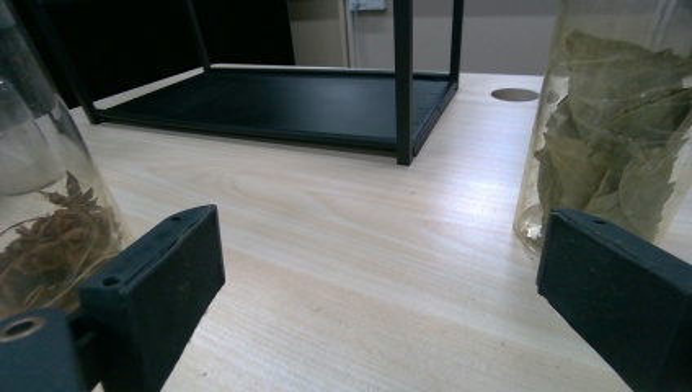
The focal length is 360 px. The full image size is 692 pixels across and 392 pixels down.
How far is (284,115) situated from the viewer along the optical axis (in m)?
0.372

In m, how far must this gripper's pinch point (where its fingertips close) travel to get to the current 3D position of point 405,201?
0.125

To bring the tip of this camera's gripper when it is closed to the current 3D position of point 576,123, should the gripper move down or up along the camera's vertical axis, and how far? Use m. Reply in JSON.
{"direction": "up", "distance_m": 0.037}

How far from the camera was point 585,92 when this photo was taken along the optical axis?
140 millimetres

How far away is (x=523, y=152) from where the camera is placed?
0.911ft

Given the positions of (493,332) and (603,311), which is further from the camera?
(493,332)

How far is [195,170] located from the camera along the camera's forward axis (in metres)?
0.297

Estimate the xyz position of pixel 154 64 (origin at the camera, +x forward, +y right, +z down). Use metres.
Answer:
(1.003, -0.544, -0.374)

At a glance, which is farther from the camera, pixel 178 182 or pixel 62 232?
pixel 178 182

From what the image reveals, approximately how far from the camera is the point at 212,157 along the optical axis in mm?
314

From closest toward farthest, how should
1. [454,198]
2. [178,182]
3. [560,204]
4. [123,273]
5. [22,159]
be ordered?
[123,273] → [22,159] → [560,204] → [454,198] → [178,182]

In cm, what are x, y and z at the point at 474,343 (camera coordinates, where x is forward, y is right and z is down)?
(14.4, 5.3, 6.0)

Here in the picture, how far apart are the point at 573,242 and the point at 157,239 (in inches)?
3.62

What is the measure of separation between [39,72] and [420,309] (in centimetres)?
18.1

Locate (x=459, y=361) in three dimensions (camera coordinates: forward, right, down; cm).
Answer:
(13.8, 4.5, 6.5)

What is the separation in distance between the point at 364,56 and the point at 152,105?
1478 mm

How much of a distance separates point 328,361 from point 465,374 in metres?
0.053

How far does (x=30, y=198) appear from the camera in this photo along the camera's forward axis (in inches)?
5.19

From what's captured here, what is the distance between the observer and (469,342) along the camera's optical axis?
0.145 metres

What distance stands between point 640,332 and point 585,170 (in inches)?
4.08

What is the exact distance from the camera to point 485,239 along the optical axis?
0.645 feet

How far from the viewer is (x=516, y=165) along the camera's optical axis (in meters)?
0.261

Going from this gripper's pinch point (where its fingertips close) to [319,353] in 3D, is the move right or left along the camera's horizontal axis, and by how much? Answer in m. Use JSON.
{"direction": "left", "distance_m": 0.020}

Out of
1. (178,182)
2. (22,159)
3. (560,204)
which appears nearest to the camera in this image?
(22,159)

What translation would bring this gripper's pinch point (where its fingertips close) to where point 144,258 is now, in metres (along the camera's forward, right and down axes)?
(-0.046, -0.047, 0.005)

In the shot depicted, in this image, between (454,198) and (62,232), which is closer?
(62,232)

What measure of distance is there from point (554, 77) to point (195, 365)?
0.636ft
